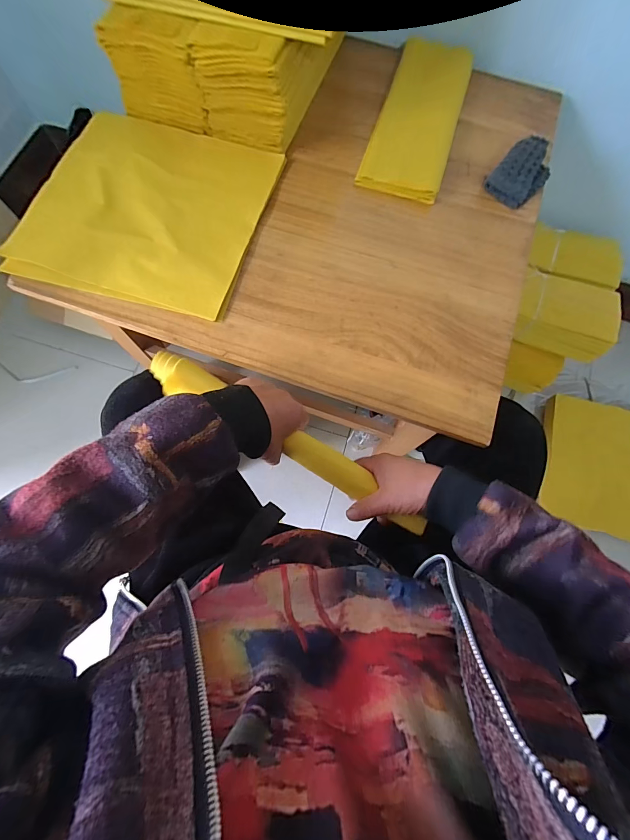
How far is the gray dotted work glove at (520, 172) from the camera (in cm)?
53.7
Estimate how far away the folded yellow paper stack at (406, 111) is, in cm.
56.4
